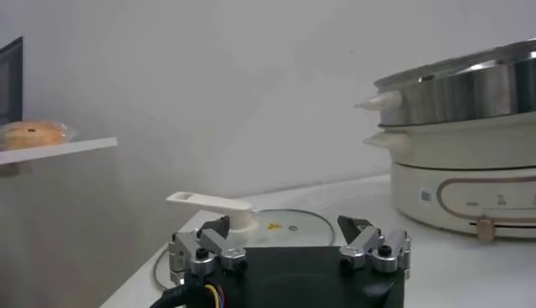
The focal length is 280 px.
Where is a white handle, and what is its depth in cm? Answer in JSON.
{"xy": [386, 100], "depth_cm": 39.0}
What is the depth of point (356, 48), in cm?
70.1
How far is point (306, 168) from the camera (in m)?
0.757
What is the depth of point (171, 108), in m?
0.778
